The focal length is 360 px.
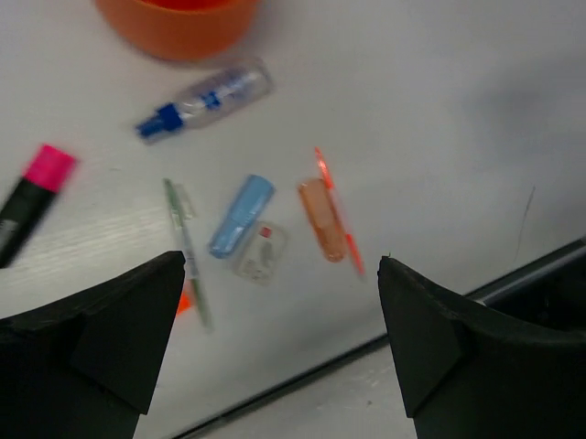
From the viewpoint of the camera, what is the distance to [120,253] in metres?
0.310

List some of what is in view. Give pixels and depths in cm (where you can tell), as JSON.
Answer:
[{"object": "blue-clear marker", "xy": [203, 100]}, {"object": "blue eraser", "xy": [240, 215], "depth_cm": 32.9}]

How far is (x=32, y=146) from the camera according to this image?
296 mm

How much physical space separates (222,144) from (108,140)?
3.89 inches

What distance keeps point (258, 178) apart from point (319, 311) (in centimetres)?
14.3

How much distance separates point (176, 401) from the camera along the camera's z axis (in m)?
0.317

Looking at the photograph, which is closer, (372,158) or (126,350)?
(126,350)

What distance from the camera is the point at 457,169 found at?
0.406 metres

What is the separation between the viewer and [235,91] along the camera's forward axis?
1.102 ft

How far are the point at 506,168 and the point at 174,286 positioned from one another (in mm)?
424

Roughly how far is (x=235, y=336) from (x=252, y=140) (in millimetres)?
185

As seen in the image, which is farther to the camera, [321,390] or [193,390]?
[321,390]

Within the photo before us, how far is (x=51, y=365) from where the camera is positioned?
7.1 centimetres

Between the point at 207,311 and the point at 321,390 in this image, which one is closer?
the point at 207,311

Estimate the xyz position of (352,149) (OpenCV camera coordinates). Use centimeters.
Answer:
(6.2, -7.6, 37.3)

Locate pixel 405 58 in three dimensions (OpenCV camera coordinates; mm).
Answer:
(124, -181, 394)

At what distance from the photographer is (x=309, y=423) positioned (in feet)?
1.129

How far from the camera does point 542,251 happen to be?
17.14 inches
